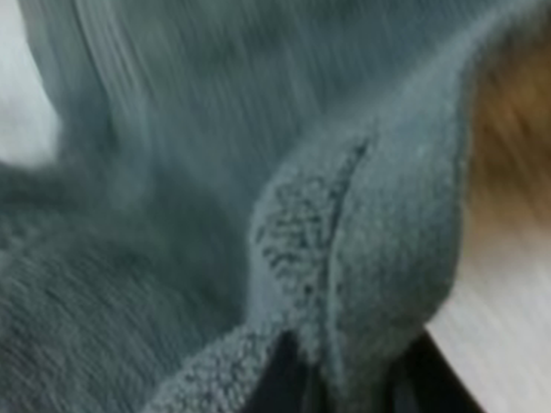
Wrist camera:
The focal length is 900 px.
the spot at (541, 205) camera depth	20.5 cm
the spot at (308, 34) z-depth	27.5 cm
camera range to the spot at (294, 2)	27.4 cm
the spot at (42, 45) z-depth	36.6 cm
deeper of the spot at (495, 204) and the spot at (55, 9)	the spot at (55, 9)
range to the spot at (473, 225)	22.1 cm
